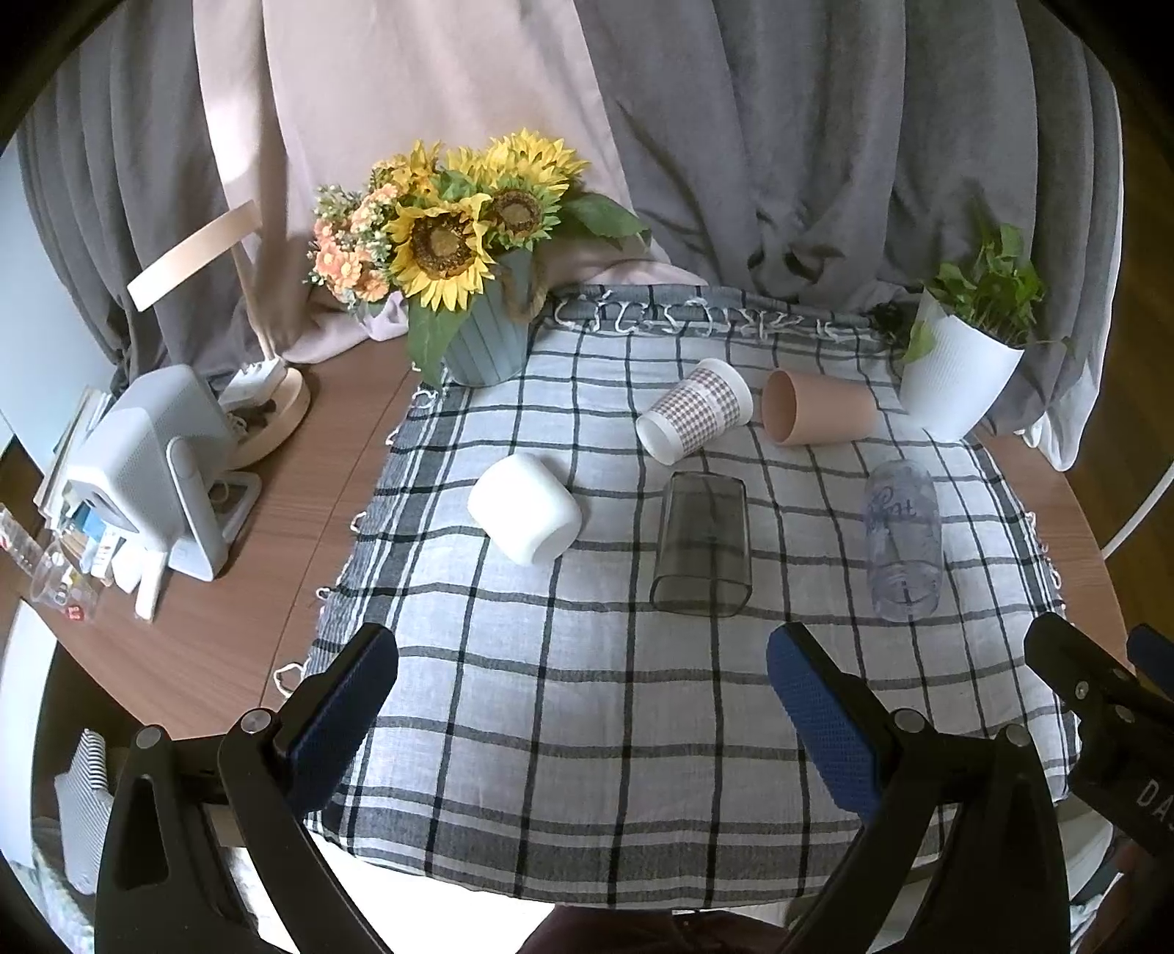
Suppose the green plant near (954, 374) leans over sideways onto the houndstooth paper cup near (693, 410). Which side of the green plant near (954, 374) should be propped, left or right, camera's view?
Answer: Left
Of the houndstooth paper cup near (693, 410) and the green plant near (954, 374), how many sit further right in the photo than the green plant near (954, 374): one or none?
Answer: None
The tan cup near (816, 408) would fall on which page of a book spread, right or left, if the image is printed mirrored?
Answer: Left
